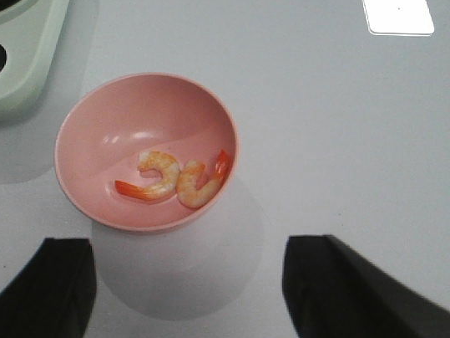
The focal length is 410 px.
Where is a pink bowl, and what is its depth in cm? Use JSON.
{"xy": [137, 113], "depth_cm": 34.7}
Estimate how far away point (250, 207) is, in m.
0.337
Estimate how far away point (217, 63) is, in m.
0.415
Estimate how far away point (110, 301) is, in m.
0.304
